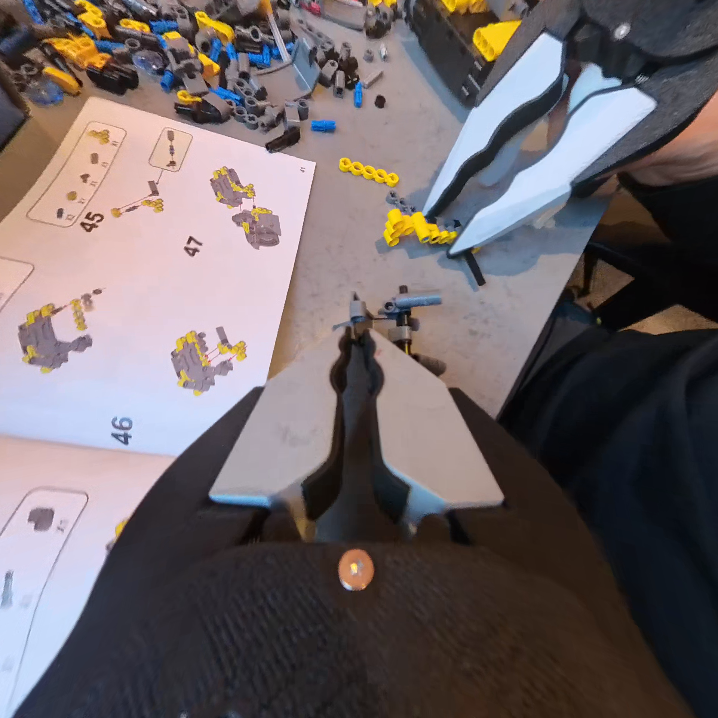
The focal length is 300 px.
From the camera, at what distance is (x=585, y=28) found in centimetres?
14.4

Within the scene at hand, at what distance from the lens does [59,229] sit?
14.0cm

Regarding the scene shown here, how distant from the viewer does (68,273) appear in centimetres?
13.2

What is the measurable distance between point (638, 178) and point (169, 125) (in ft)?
1.055

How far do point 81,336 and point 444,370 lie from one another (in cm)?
16.9

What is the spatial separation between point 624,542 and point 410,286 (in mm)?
191

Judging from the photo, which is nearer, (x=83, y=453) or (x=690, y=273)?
(x=83, y=453)

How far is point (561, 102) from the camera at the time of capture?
0.581ft

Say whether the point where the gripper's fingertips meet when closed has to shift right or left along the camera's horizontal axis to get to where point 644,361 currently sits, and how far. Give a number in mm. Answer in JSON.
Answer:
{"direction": "right", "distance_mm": 224}

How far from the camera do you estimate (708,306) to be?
0.302 meters

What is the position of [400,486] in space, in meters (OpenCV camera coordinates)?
(0.009, 0.029, 0.068)

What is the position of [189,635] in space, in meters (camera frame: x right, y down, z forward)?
(-0.024, 0.039, 0.043)

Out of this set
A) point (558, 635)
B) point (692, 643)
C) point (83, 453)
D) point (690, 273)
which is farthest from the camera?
point (690, 273)

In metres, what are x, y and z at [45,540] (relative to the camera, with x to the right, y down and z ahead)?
(-0.102, 0.059, 0.098)

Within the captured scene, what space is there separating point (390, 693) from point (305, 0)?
0.356 meters

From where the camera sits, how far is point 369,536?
139 mm

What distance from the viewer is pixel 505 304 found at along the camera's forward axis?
195mm

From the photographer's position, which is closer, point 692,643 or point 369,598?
point 369,598

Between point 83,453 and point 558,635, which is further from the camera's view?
point 83,453

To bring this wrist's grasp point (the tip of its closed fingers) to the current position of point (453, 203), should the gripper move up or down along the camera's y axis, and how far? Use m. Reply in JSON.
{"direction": "up", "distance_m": 0.093}

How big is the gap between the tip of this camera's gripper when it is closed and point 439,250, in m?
0.087

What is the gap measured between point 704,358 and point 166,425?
0.324m

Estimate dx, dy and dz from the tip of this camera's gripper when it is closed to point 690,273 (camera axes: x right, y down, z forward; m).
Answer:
(0.324, -0.068, 0.142)

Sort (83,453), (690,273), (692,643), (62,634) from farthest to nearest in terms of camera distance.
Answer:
(690,273), (692,643), (83,453), (62,634)

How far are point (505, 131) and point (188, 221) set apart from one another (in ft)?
0.590

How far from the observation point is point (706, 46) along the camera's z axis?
0.120 metres

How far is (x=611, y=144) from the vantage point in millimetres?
139
